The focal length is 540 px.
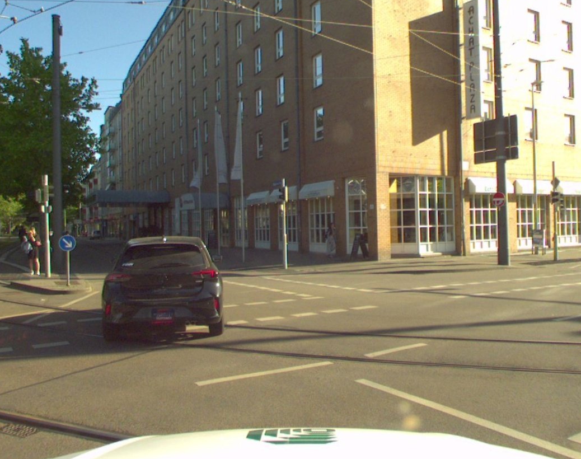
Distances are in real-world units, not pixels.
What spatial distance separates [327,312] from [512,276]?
30.5ft

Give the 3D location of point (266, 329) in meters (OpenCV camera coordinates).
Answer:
(-0.38, 1.53, 8.39)

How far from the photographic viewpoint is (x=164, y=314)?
7.06 metres

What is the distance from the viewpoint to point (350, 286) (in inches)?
589

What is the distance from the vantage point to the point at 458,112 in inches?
1051

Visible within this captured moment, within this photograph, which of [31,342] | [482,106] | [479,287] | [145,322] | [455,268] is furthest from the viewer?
[482,106]

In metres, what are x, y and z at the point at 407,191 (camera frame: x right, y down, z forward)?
(5.48, -1.79, 25.69)

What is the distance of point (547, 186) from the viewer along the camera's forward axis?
98.8ft

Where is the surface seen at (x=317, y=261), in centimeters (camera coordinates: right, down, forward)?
(122, 141, 2483)

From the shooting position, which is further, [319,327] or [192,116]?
[192,116]

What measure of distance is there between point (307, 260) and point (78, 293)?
13.3m

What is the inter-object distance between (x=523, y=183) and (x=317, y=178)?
11.0m

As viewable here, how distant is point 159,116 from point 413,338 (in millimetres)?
58265

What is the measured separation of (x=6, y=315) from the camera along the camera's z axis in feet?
35.0

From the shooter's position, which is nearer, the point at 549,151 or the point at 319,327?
the point at 319,327

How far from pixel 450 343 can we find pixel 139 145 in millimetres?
72012

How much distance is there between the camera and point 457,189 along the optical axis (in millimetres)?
26797

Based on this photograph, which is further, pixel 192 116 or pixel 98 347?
pixel 192 116

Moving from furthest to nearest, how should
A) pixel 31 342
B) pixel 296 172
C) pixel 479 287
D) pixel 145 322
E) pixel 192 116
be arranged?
pixel 192 116
pixel 296 172
pixel 479 287
pixel 31 342
pixel 145 322

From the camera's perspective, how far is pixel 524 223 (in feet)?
97.9

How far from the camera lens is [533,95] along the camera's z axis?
90.3ft

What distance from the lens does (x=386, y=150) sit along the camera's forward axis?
24214mm

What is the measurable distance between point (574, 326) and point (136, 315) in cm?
623
